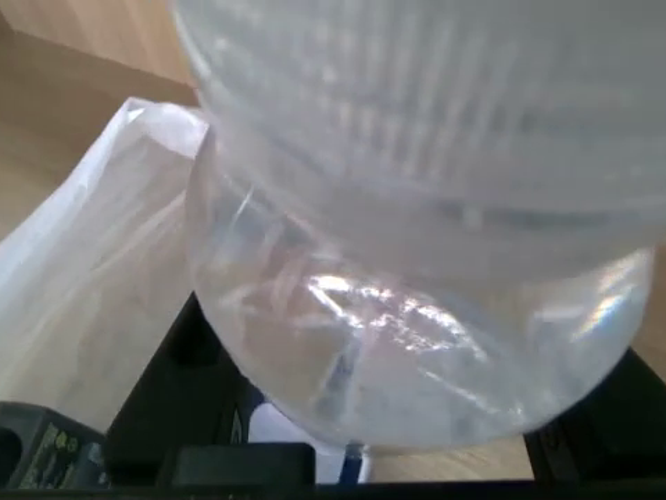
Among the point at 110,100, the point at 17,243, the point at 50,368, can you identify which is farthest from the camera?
the point at 110,100

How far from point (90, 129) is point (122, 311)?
11.90 inches

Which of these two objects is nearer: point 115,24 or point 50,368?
point 50,368

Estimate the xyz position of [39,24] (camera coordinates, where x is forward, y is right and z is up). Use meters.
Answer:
(0.689, -0.452, 0.348)

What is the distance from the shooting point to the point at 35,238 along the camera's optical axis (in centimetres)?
28.4

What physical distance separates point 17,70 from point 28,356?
0.503 m

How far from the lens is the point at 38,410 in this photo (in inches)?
9.82

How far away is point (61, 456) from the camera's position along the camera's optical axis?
0.262 metres

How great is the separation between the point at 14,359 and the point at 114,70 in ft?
1.513

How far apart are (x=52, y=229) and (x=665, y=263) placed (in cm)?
52.0

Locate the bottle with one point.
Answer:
[415, 278]

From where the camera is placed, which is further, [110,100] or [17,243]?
[110,100]

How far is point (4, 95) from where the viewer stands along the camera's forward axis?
0.608 m

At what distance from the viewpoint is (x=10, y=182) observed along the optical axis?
0.506 m

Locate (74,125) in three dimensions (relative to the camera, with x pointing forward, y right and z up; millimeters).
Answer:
(566, -326, 157)

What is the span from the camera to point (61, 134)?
557 millimetres

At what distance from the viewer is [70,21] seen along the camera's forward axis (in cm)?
66.0

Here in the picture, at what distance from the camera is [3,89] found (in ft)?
2.015
